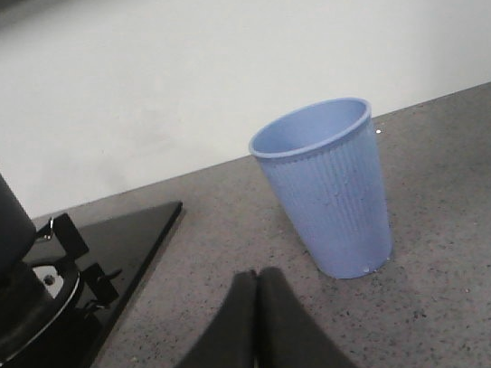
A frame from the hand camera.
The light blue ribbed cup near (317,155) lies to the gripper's right.
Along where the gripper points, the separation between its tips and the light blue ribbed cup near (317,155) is 0.141 m.
